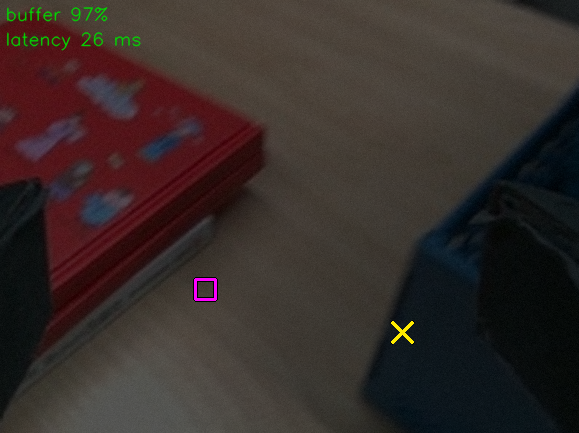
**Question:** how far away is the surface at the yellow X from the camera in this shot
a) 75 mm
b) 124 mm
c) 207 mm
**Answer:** c)

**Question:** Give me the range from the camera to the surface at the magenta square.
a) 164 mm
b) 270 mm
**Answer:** b)

